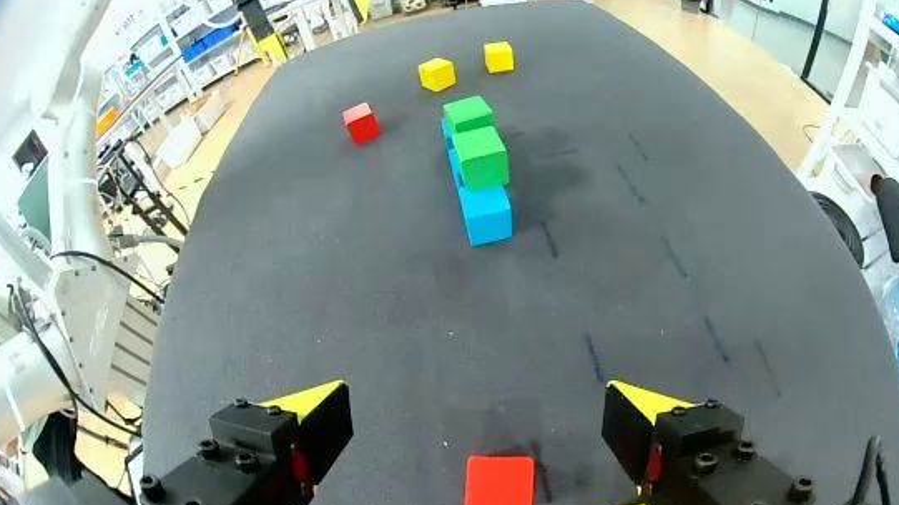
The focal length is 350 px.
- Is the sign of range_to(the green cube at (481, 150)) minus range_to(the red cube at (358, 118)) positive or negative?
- Negative
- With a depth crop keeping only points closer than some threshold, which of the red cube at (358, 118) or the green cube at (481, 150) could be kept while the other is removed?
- The green cube
